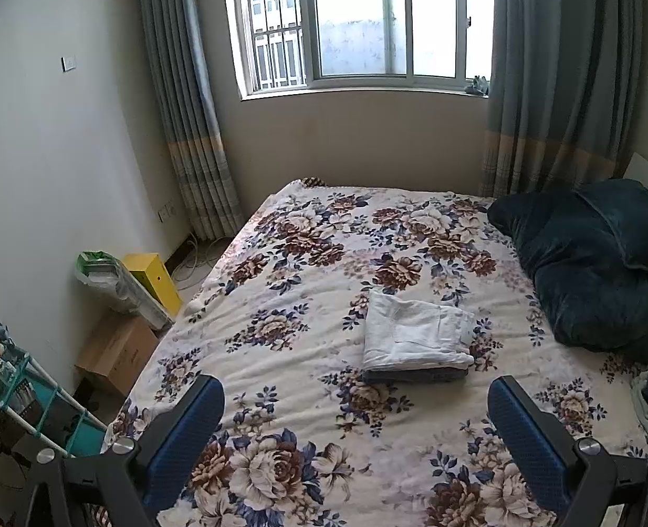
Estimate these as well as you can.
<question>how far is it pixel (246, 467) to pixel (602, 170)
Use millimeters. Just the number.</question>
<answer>1908</answer>
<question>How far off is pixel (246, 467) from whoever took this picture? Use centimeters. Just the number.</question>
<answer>59.5</answer>
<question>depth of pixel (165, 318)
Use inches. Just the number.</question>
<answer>61.5</answer>
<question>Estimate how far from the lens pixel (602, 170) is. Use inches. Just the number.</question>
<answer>44.1</answer>
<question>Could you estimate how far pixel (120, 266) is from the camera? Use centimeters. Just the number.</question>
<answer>123.9</answer>
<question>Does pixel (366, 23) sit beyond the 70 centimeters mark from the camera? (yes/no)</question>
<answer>yes</answer>
